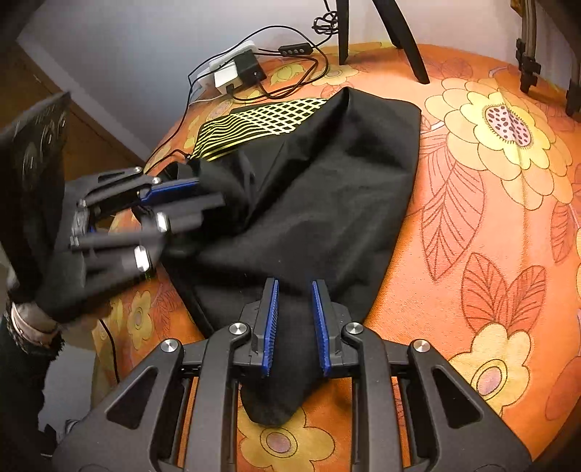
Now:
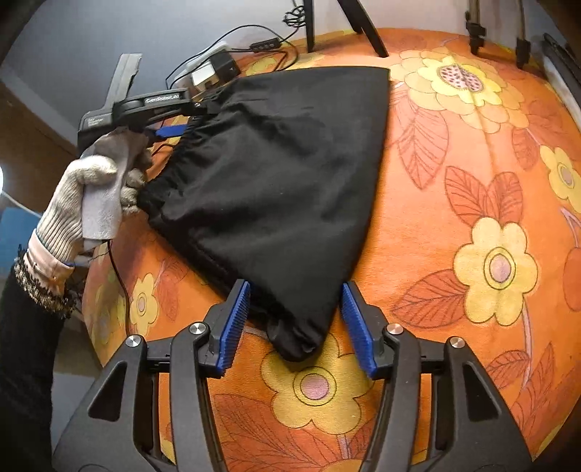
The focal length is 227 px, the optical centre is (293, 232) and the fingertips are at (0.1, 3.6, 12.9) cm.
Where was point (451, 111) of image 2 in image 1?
[492, 173]
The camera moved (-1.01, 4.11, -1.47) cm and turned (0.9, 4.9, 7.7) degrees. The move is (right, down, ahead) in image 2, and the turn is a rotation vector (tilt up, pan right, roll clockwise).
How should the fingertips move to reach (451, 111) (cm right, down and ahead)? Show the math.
Match in image 1: (492, 173)
Lens distortion: too large to triangulate
Depth by eye ≈ 12.3 cm
Right of the camera ≈ 12.1 cm
Down from the camera ≈ -9.3 cm
From the fingertips = (right, down, depth) - fingertips = (12.1, -9.3, 12.3) - (0.1, 3.6, 12.9) = (12.0, -12.9, -0.6) cm
Between the fingers? no
